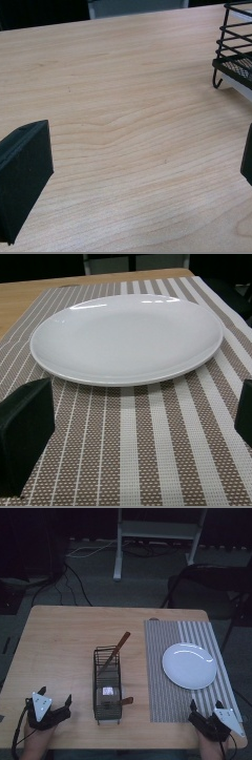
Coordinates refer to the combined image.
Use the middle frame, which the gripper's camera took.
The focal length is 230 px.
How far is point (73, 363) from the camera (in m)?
0.223
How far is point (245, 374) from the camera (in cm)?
19.7
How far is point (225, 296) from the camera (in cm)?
82.8
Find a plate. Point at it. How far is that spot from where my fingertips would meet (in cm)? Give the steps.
Where the fingertips would meet: at (140, 393), depth: about 11.2 cm
Plate: at (126, 337), depth: about 25.6 cm
Ahead = object depth - fingertip depth = 25.6 - 11.2 = 14.4 cm
Right of the fingertips: about -0.4 cm
Down from the fingertips: about -5.4 cm
Distance = sqrt(ahead^2 + right^2 + down^2) = sqrt(14.4^2 + (-0.4)^2 + (-5.4)^2) = 15.4 cm
